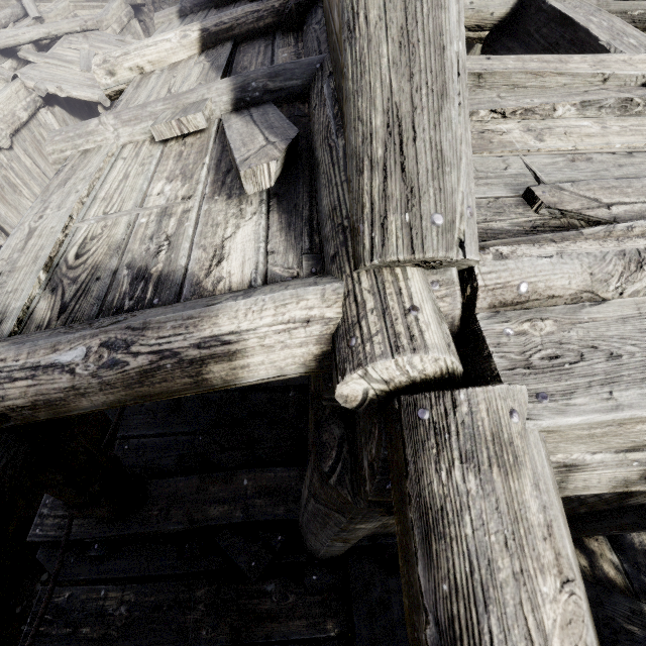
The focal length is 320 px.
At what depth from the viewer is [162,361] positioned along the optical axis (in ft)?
4.11

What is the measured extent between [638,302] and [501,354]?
0.55 metres

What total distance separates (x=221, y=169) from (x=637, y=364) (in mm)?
2288

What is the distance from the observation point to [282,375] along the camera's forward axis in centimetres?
134

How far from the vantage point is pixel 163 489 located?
138 inches

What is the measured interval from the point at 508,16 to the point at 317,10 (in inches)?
98.4

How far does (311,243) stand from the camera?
1574 millimetres

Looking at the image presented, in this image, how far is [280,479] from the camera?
3.47 m

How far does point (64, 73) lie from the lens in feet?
35.4

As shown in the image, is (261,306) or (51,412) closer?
(261,306)

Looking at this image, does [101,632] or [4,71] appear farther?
[4,71]

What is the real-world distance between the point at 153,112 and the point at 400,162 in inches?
99.0

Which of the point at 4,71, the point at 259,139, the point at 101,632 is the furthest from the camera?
the point at 4,71

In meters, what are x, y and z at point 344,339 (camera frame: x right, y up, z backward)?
(0.07, -0.06, -1.11)

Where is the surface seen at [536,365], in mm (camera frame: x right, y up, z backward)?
(638, -128, -966)

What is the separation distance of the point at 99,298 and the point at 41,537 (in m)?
3.40

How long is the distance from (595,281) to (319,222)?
43.7 inches

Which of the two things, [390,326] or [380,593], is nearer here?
[390,326]

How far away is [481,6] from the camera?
375 centimetres

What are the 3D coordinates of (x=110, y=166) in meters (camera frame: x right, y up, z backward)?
(-1.64, 1.21, -2.49)

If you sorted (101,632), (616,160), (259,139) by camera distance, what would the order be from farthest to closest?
(101,632), (616,160), (259,139)

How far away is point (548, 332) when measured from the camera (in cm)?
103

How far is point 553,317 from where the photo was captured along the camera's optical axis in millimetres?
1065
